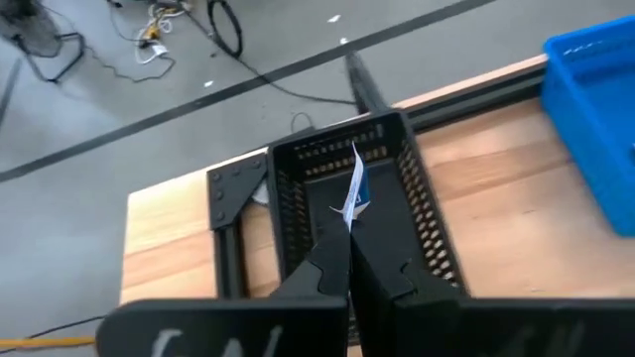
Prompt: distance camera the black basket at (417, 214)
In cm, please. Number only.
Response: 24.1

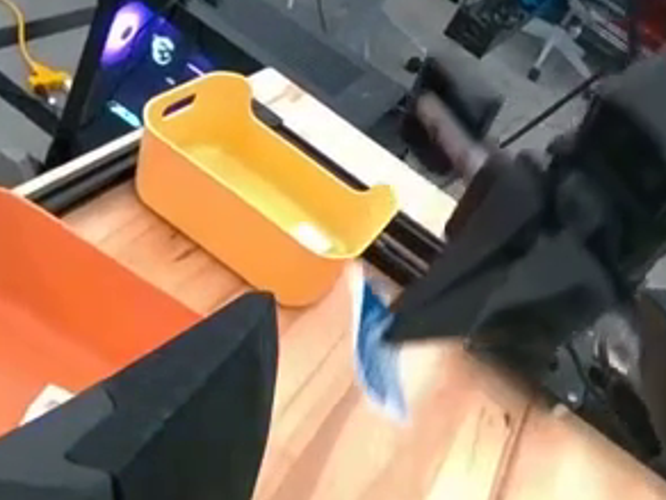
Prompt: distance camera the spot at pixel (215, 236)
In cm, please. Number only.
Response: 58.6

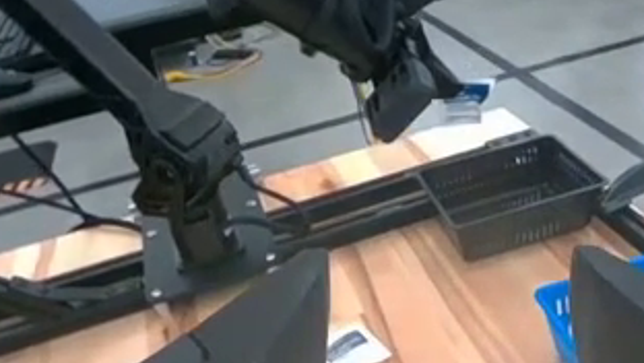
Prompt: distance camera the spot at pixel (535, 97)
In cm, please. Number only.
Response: 276.7

